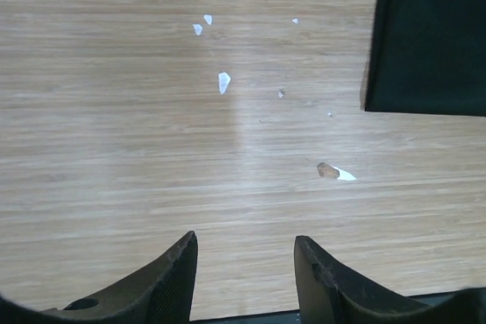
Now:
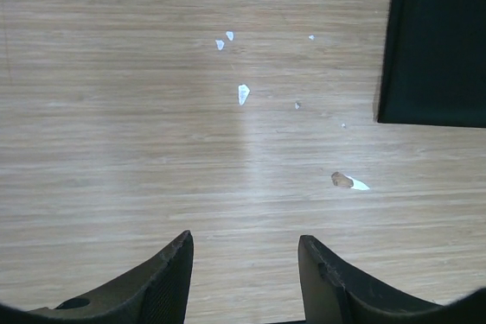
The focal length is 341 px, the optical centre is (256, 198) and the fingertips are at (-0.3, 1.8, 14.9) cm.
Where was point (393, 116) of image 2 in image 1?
[381, 104]
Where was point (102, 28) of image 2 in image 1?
[69, 11]
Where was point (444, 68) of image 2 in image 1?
[435, 54]
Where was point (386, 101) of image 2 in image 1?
[373, 89]
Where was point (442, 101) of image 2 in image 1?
[431, 88]
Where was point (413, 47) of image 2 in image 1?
[403, 32]
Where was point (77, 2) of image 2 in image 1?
out of view
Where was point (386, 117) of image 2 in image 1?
[373, 105]
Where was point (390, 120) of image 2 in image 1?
[378, 109]
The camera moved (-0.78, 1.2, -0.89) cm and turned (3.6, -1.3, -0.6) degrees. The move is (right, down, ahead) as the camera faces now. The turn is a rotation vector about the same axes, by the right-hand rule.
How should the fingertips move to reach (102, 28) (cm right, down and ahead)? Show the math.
Match in image 1: (69, 11)
Lens distortion: small
Corrected for the turn = (69, 11) rotated by (-3.6, 1.3, 0.6) degrees = (86, 38)
Disparity in x = 86 − 102 = -16 px
Pixels from centre = 86 − 256 = -170 px
Depth = (focal length × move right − pixels from centre × move ahead) ÷ disparity = (341 × (-0.78) − (-170) × (-0.89)) ÷ (-16) = (-265.98 − 151.3) ÷ (-16) = -417.28 ÷ (-16) = 26.1 cm
Right of the camera ≈ -11.9 cm
Down from the camera ≈ -13.3 cm
Offset = (right, down, depth) − fingertips = (-11.9, -13.3, 26.1) − (-0.3, 1.8, 14.9) = (-11.6, -15.1, 11.2) cm
Between the fingers? no
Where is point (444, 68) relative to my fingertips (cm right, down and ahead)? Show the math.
Match in image 1: (435, 54)
Lens distortion: small
Corrected for the turn = (435, 54) rotated by (-3.6, 1.3, 0.6) degrees = (442, 79)
Disparity in y = 79 − 68 = 11 px
Pixels from centre = 79 − 198 = -119 px
Depth = (focal length × move down − pixels from centre × move ahead) ÷ disparity = (341 × 1.2 − (-119) × (-0.89)) ÷ 11 = (409.2 − 105.91) ÷ 11 = 303.29 ÷ 11 = 27.6 cm
Right of the camera ≈ 15.6 cm
Down from the camera ≈ -10.7 cm
Offset = (right, down, depth) − fingertips = (15.6, -10.7, 27.6) − (-0.3, 1.8, 14.9) = (15.9, -12.5, 12.7) cm
Between the fingers? no
